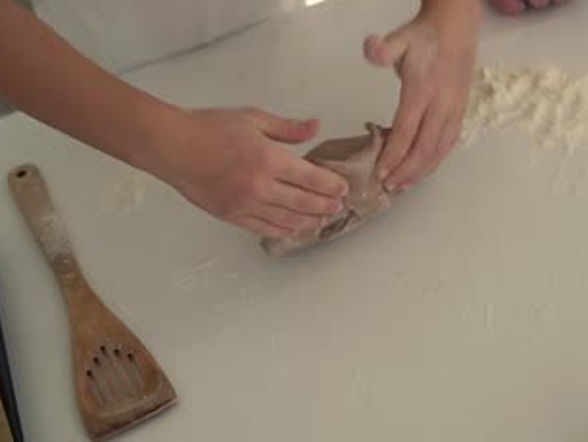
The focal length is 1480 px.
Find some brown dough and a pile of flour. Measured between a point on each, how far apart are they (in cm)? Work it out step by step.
Brown dough: pixel (360, 189), depth ≈ 120.1 cm
Pile of flour: pixel (533, 106), depth ≈ 130.8 cm
Gap across the image ≈ 16.9 cm
Depth gap = 130.8 - 120.1 = 10.7 cm
Total distance = sqrt(gap across the image^2 + depth gap^2) = sqrt(16.9^2 + 10.7^2) = 20.0 cm
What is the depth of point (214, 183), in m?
1.165
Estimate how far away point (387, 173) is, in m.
1.212
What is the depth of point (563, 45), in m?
1.365
